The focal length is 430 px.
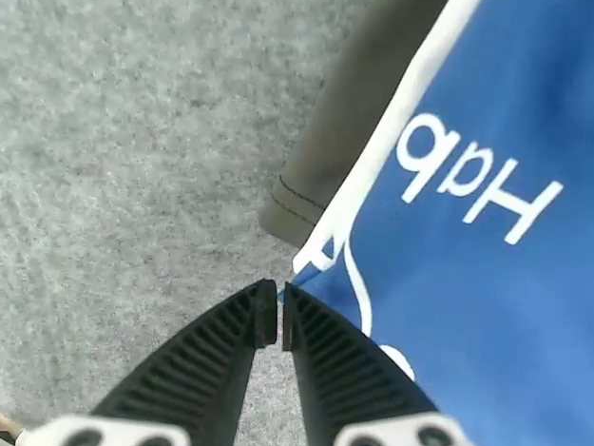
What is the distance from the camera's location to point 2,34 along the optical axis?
0.490 ft

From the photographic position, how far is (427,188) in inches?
5.01

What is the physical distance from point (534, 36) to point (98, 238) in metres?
0.17

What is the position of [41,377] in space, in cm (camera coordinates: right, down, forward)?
(-12.7, 7.7, 21.6)

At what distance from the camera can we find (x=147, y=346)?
0.20 m

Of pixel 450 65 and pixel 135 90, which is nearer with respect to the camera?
pixel 450 65

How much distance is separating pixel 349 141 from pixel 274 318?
5.9 cm

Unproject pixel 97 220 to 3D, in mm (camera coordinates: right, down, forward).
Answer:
(-83, -1, 180)

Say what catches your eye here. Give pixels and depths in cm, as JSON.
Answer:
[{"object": "blue shirt", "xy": [486, 232], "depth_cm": 12.7}, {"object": "olive shirt", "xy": [364, 98], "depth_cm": 13.0}]

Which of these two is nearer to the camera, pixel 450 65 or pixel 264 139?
pixel 450 65

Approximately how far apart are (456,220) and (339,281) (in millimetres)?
42

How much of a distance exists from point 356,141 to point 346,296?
50mm

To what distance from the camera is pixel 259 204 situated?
0.564ft

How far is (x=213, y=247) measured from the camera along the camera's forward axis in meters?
0.18

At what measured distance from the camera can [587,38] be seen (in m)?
0.11

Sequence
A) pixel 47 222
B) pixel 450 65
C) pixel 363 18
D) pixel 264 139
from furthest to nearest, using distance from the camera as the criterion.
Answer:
pixel 47 222 → pixel 264 139 → pixel 363 18 → pixel 450 65

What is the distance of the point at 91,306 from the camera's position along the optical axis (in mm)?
198

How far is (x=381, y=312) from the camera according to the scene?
13.9 centimetres
